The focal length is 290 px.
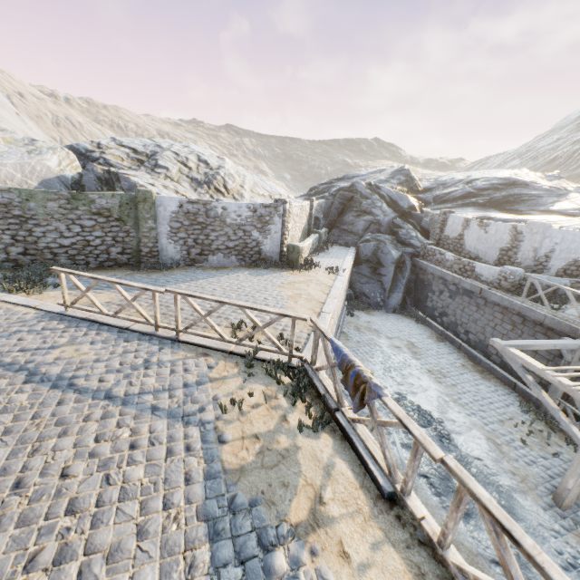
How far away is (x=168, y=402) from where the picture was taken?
5.12m

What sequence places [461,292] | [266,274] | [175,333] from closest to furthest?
[175,333]
[266,274]
[461,292]

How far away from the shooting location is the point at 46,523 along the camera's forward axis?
324 centimetres

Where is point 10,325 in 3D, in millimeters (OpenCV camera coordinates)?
(-6884, 881, 7141)

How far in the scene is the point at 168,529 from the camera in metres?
3.28

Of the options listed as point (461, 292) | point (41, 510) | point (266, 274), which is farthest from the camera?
point (461, 292)

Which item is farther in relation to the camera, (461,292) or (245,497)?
(461,292)

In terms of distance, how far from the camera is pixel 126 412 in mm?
4836

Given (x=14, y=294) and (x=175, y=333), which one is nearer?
(x=175, y=333)

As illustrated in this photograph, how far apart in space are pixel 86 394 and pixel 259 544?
12.9ft

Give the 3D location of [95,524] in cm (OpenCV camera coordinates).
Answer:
(-219, 264, 327)

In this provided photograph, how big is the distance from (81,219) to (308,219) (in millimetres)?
12683

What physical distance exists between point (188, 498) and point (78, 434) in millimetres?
2100

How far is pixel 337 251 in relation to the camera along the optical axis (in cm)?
1942

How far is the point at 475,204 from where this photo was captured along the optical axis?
25109mm

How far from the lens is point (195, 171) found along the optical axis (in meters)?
19.8

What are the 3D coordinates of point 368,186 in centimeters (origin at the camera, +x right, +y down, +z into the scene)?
(607, -803, 2245)

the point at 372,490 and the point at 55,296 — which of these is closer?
the point at 372,490

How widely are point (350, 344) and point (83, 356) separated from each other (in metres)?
11.0

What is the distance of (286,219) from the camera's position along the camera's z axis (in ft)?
46.0

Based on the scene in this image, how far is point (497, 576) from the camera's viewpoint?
585cm

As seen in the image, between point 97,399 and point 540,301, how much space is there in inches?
593

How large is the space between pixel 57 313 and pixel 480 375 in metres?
15.7
